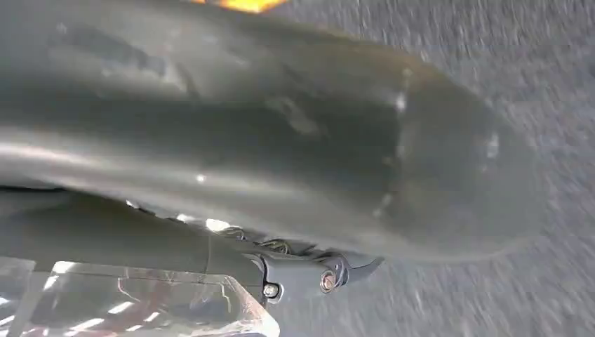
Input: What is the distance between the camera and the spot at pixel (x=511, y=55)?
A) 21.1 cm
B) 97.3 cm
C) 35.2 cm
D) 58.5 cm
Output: D) 58.5 cm
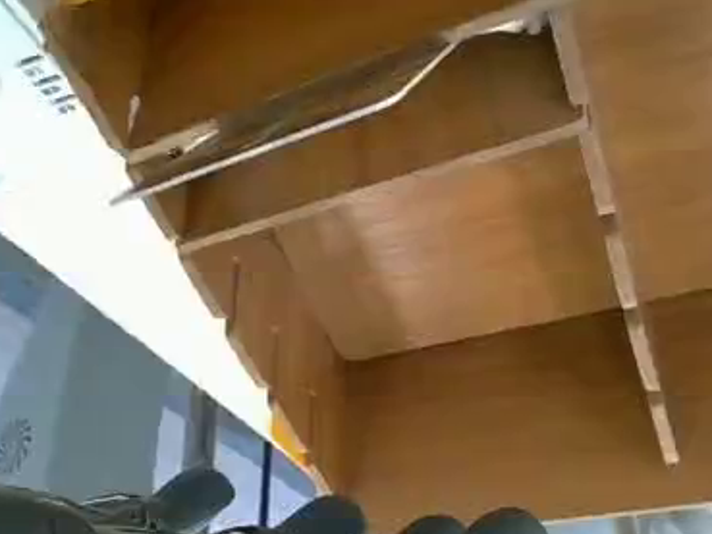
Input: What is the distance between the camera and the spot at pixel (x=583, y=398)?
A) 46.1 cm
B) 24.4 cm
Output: B) 24.4 cm
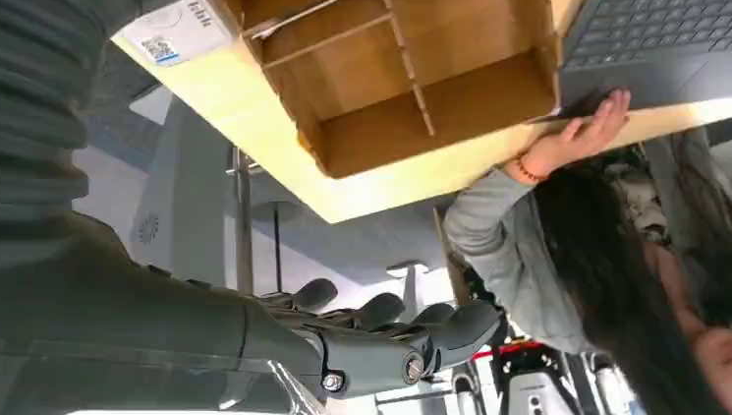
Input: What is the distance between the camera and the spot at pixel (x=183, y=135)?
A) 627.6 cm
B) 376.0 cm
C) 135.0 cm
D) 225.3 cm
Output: C) 135.0 cm
